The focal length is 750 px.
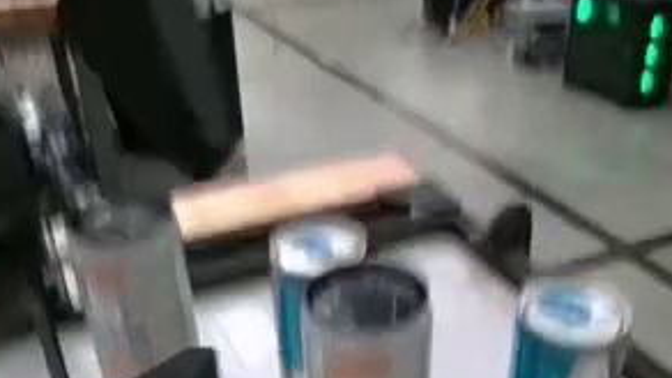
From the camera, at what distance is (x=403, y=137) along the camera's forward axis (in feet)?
10.175

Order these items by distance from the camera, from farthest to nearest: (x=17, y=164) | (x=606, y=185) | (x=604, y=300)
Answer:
(x=606, y=185), (x=17, y=164), (x=604, y=300)

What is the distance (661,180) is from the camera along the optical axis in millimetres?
2639

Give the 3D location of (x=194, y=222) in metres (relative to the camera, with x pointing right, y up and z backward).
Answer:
(-0.128, -0.032, -0.685)

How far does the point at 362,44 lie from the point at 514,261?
3.740 meters

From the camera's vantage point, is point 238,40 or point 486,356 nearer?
point 486,356

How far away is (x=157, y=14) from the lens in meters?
0.140

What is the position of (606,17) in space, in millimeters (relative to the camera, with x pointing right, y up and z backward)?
(1212, 761, -3338)

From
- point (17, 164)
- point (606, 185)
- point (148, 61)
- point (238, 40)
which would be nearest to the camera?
point (148, 61)

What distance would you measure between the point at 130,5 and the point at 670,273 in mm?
2211

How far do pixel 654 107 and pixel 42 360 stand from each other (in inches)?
129.39

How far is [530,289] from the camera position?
35.0cm

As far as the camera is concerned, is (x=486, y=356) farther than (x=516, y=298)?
No

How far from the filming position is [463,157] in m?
2.896

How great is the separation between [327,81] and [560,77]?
117.2cm

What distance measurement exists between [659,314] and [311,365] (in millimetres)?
1848

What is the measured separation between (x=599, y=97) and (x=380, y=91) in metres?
1.025

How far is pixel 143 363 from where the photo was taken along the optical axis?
15.56 inches

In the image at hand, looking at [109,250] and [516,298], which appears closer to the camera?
[109,250]

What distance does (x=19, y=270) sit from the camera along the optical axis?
53.7 centimetres

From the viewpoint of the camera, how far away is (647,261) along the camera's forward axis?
7.093ft

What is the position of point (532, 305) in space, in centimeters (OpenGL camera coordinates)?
(9.2, -5.4, -34.0)

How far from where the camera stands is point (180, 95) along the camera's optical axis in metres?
0.136
